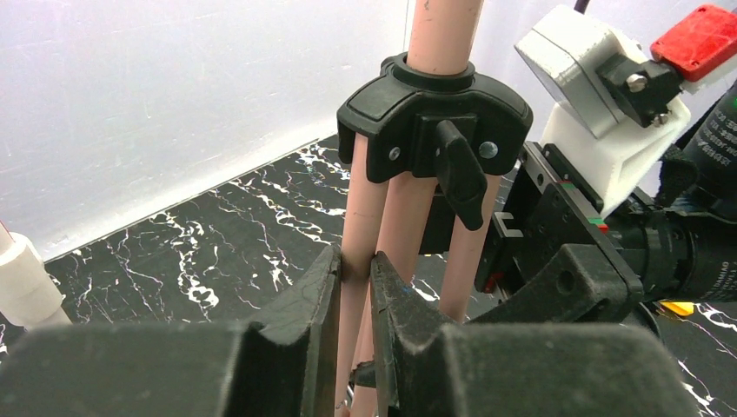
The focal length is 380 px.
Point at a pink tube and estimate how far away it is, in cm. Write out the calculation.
Position in the image: (467, 241)
Edge pixels: (451, 241), (480, 249)
Apparent size = √((480 - 451)² + (249 - 241)²) = 30 px
Actual size ≈ 1.3 cm
Distance from the camera = focal length · actual size / apparent size = 380 · 1.3 / 30 = 16.5 cm
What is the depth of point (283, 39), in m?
0.600
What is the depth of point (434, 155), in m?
0.117
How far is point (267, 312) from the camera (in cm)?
8.8
